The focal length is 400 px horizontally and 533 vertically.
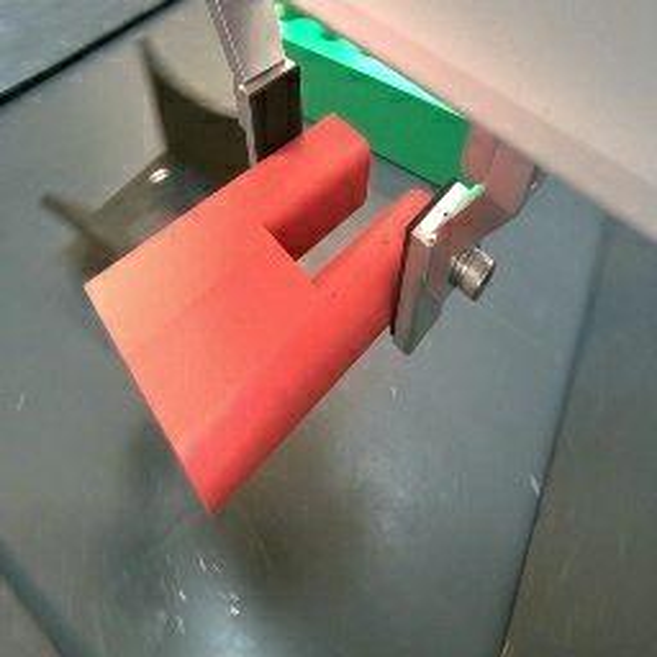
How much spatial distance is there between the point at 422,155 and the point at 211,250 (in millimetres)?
245

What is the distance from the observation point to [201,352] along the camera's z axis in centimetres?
11.0

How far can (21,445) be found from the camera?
21.9 cm

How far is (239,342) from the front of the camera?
113 mm

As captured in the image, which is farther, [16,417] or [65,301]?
[65,301]

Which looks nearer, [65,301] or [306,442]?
[306,442]

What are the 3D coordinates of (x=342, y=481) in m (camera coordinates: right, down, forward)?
(0.012, 0.062, 0.215)

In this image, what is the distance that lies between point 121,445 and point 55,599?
0.060 meters

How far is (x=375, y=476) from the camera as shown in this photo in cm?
21.7

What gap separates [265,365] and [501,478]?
0.544ft

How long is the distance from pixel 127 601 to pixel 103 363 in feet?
0.356

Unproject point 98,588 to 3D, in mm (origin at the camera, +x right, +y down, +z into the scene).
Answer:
(-105, 93, 188)

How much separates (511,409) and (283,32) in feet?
0.957

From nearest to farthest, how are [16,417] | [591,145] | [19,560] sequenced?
[591,145] → [19,560] → [16,417]

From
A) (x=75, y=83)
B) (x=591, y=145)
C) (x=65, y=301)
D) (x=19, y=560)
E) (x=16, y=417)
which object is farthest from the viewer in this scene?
(x=75, y=83)

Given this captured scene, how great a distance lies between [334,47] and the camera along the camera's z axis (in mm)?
333

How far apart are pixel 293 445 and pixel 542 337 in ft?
0.566

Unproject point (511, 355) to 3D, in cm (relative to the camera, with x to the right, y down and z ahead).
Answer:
(12.3, 1.3, 25.6)

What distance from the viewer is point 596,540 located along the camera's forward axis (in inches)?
6.91

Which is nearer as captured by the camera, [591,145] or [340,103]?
[591,145]

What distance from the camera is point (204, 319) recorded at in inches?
4.55

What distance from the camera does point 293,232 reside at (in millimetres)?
146

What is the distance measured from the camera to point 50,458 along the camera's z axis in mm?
216
